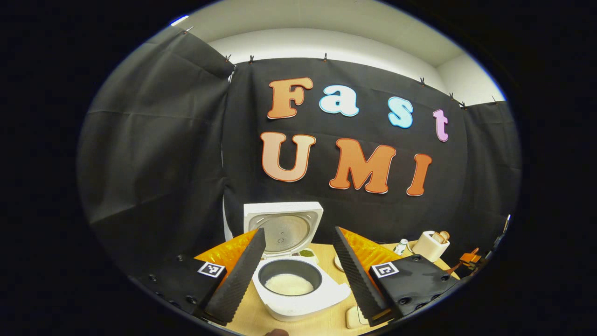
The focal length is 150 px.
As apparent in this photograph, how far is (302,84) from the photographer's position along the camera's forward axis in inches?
30.87

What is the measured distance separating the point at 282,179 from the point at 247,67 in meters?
0.980

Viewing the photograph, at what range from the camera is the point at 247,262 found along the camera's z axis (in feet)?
0.298

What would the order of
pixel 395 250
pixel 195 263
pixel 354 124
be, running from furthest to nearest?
pixel 354 124, pixel 395 250, pixel 195 263

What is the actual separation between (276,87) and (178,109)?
1.999 feet

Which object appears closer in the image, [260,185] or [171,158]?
[171,158]

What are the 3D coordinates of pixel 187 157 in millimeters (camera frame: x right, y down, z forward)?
(-564, -80, 612)

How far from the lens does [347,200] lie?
2.675ft

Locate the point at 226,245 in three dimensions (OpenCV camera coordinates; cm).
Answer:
(-6.1, 7.4, 10.4)

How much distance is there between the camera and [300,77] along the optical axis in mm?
790

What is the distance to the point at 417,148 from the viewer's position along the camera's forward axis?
2.412ft

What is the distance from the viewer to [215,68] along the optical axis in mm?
644

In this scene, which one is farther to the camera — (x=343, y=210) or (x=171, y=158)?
(x=343, y=210)

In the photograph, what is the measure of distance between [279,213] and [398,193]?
78.8 cm

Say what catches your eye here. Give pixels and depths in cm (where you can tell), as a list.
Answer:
- white rice cooker [298, 306]
- dark inner pot [289, 282]: 40.4 cm
- toaster [431, 245]

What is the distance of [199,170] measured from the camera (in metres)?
0.709

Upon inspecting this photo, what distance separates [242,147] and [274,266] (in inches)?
30.42

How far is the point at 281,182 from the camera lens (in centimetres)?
86.8
